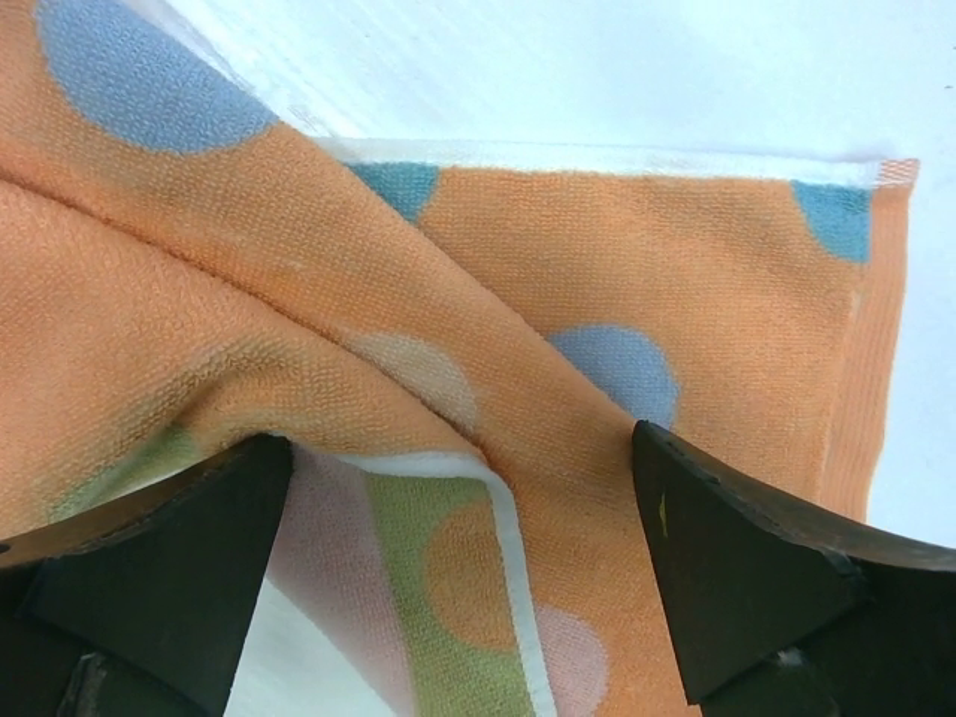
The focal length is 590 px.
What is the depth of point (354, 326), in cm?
13.2
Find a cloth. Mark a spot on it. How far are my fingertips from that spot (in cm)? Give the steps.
Where the fingertips would meet: at (460, 439), depth: about 14.9 cm
Cloth: at (466, 317), depth: about 13.7 cm
Forward = object depth - fingertip depth = 13.7 - 14.9 = -1.2 cm
Right of the fingertips: about 0.2 cm
Down from the fingertips: about -3.0 cm
Distance = sqrt(forward^2 + right^2 + down^2) = sqrt((-1.2)^2 + 0.2^2 + (-3.0)^2) = 3.2 cm
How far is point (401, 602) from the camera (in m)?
0.156
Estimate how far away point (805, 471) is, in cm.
16.2
